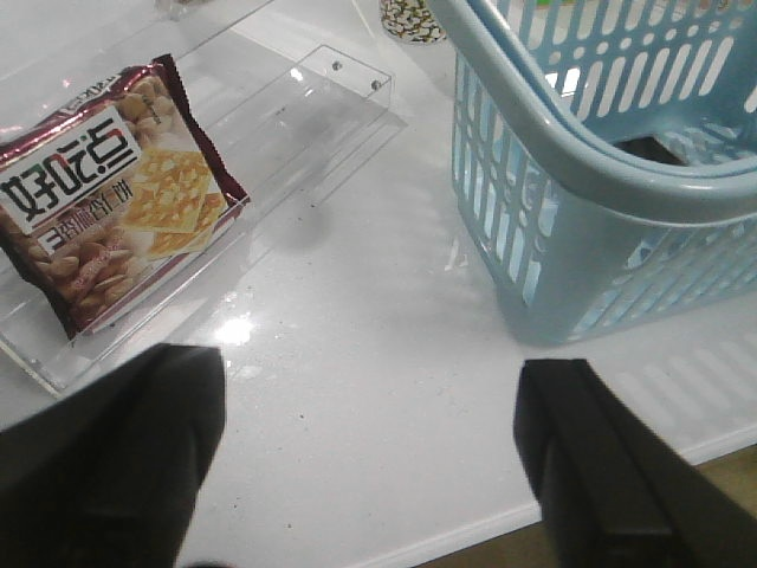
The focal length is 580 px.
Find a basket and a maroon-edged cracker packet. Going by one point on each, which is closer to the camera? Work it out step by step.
Basket: at (597, 189), depth ~ 22.3 cm
Maroon-edged cracker packet: at (120, 189), depth ~ 34.3 cm
Depths: 22.3 < 34.3
Closer to the camera: basket
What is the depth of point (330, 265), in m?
0.41
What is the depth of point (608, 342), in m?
0.38
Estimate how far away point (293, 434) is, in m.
0.34
